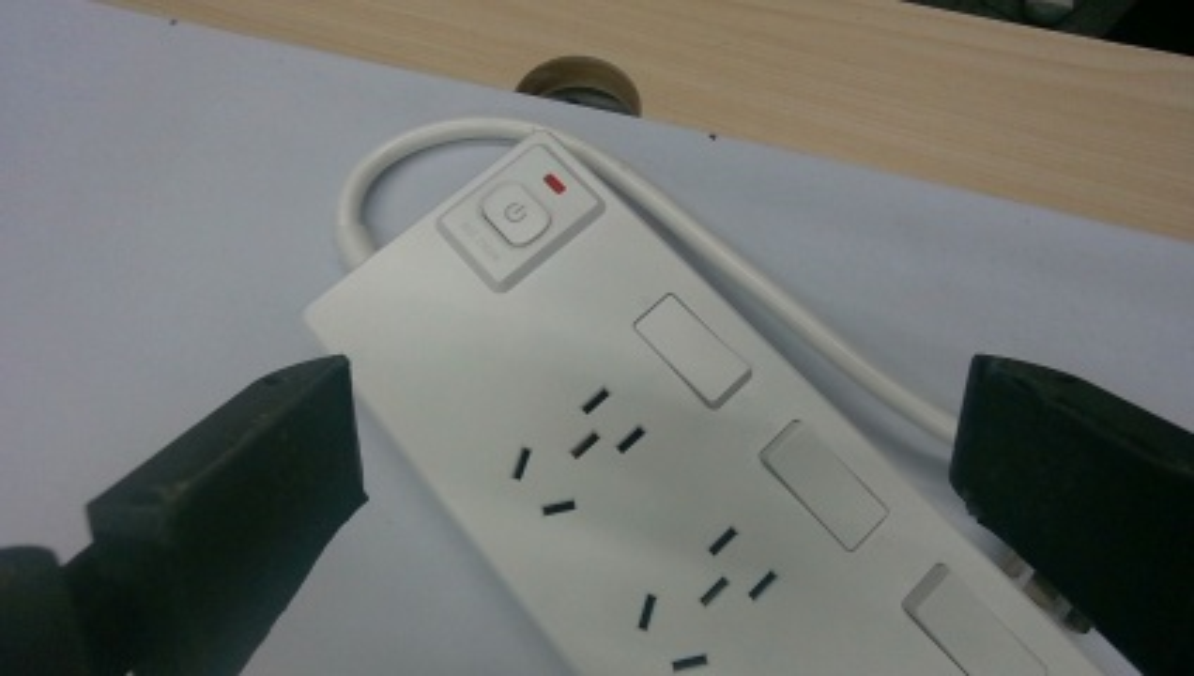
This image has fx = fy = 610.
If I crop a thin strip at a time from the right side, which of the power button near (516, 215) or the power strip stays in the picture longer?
the power button
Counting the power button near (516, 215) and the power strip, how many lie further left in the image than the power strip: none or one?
one
